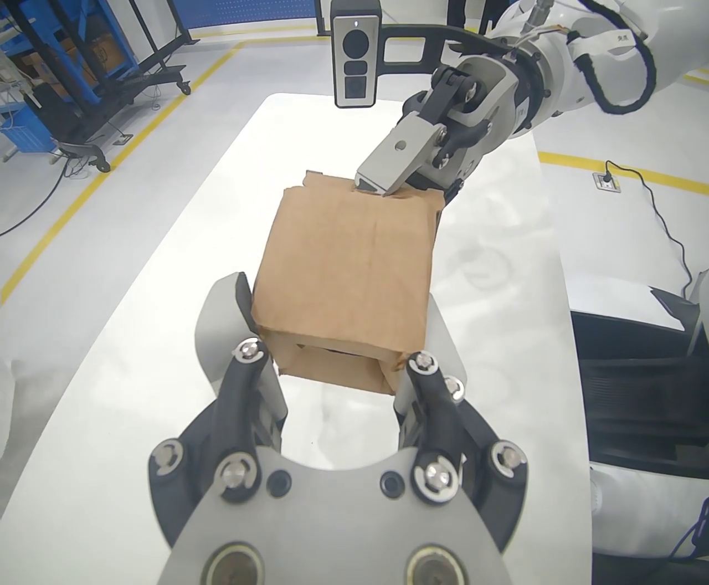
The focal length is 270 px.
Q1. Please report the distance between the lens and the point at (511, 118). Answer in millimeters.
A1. 165 millimeters

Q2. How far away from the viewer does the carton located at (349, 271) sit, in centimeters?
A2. 11 centimeters

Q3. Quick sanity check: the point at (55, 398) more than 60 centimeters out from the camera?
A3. Yep

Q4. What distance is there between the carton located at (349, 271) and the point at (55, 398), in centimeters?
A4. 141 centimeters

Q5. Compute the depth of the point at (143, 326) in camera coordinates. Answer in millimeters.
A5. 342 millimeters

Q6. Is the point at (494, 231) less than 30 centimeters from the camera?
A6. Nope

